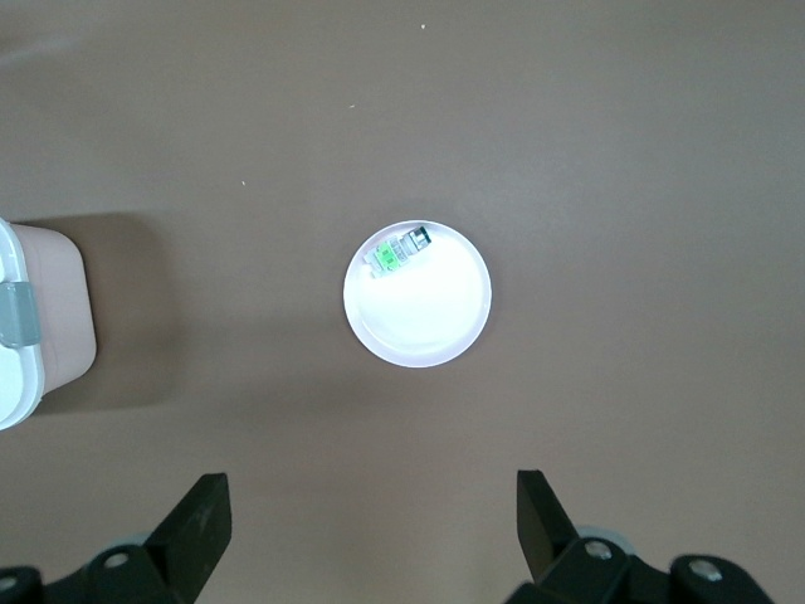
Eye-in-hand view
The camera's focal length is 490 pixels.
Prompt: What's the depth of the pale round plate in this frame? I need it in mm.
Response: 623

Prompt: Check whether the pale round plate measures more than 450mm from side to side.
Response: no

